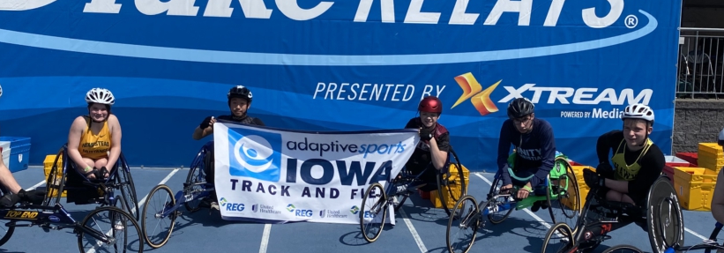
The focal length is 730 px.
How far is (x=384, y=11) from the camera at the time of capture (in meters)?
11.0

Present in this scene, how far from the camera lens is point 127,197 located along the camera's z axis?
871cm

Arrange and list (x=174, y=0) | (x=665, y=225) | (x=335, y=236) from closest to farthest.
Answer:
(x=665, y=225)
(x=335, y=236)
(x=174, y=0)

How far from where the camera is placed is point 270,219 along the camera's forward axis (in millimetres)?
7645

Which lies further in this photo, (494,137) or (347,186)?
(494,137)

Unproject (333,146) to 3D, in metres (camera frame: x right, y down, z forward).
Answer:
(-0.30, 0.21, 7.67)

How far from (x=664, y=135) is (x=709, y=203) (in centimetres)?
253

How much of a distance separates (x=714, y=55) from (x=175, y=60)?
9020 mm

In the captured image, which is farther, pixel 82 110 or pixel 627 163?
pixel 82 110

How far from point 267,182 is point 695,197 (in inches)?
214

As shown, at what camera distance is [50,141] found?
11.0m

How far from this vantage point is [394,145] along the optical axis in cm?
760

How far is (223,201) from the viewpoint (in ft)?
24.6

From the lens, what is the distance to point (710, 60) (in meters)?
12.2

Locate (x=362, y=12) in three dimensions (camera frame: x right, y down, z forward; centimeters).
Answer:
(0, -171, 1096)

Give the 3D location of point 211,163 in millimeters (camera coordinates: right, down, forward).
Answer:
(-1580, 388, 7612)

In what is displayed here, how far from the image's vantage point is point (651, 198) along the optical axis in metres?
5.72

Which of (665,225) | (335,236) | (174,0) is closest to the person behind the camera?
(665,225)

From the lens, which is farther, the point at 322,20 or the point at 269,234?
the point at 322,20

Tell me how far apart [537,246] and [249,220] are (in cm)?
300

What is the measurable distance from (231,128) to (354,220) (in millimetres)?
1608

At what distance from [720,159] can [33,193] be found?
29.0 feet

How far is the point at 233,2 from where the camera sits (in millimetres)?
10796
